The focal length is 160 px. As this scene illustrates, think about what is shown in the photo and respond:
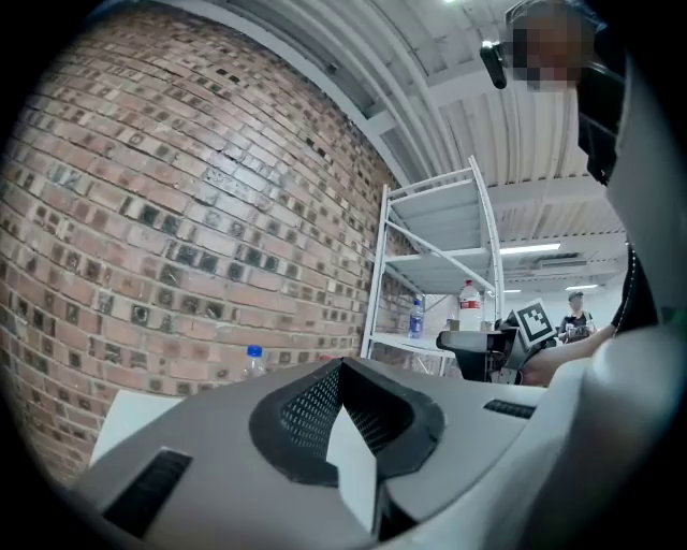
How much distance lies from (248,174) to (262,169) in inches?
2.43

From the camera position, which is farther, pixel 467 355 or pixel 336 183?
pixel 336 183

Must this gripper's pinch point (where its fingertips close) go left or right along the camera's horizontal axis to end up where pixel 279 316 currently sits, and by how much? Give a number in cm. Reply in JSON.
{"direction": "left", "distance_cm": 23.3}

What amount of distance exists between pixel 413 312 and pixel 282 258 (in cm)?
73.2

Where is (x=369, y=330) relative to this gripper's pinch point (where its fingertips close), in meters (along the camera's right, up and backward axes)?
(0.117, -0.244, -0.684)

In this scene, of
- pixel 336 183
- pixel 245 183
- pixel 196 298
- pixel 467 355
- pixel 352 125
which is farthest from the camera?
pixel 352 125

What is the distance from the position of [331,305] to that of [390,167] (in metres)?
1.35

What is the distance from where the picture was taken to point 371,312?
82.4 centimetres

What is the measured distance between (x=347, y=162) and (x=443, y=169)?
144.8cm

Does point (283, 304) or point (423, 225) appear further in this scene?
point (423, 225)

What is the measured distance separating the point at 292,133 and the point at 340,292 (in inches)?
30.38

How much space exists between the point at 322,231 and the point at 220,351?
577mm

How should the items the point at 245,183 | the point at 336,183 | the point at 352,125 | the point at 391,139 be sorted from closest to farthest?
the point at 245,183 < the point at 336,183 < the point at 352,125 < the point at 391,139

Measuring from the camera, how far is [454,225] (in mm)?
1084

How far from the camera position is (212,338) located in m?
0.36

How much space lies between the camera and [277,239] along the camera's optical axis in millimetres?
535

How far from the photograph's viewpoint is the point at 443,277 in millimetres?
992

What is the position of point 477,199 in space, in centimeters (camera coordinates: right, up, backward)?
(80.4, 44.5, -77.9)

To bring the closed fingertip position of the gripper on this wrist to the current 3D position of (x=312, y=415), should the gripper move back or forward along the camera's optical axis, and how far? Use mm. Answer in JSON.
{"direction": "back", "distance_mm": 42}

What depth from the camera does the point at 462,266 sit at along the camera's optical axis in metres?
0.59

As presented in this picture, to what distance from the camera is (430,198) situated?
90.0 cm

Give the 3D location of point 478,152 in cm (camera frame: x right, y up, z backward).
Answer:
(153.4, 139.0, -129.3)

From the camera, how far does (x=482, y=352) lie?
184 mm

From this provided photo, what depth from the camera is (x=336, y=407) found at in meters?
0.09

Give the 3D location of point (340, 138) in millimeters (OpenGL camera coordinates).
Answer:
(-28, 820, -824)

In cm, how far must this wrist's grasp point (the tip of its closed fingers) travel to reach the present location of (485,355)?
22.7
